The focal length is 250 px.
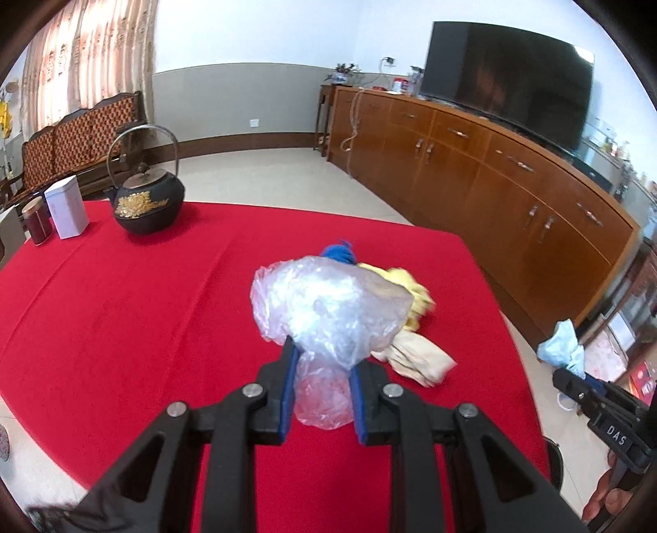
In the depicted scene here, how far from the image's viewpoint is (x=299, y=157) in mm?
2270

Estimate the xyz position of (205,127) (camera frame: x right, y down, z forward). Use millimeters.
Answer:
(-1159, -1526, 1981)

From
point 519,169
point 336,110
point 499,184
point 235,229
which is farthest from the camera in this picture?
point 336,110

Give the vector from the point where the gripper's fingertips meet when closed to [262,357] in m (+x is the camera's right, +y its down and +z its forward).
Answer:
(-0.060, 0.045, 0.112)

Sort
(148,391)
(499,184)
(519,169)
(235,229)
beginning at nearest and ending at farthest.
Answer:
(148,391) → (235,229) → (519,169) → (499,184)

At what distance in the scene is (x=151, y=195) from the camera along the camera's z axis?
332mm

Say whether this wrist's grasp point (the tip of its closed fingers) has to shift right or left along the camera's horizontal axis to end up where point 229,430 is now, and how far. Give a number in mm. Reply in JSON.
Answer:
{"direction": "left", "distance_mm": 24}

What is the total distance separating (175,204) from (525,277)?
126.3 centimetres

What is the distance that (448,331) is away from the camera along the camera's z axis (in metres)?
0.291

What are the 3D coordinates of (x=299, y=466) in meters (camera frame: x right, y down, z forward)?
(-0.018, 0.157, 0.167)

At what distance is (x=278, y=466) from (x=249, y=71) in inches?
108.72

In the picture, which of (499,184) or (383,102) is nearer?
(499,184)

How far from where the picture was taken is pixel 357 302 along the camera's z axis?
101 millimetres

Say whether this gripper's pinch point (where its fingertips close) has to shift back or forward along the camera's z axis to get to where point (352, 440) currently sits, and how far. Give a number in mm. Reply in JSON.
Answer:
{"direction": "forward", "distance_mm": 58}

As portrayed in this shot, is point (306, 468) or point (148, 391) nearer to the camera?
point (306, 468)

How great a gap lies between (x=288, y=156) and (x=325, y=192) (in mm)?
937

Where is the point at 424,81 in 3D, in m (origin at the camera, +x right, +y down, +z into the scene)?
(0.740, -1.418, 1.260)

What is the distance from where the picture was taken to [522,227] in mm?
805

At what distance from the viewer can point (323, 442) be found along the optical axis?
0.611 feet

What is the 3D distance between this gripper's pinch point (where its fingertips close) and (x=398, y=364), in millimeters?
146

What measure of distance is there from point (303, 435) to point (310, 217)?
372 mm

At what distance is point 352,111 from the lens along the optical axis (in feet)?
5.483

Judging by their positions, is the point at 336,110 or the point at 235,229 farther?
the point at 336,110

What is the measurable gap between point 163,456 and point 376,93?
1950 millimetres

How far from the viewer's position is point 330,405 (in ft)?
0.342

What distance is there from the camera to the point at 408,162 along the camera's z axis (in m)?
1.347

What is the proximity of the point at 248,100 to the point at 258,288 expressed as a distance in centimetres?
265.8
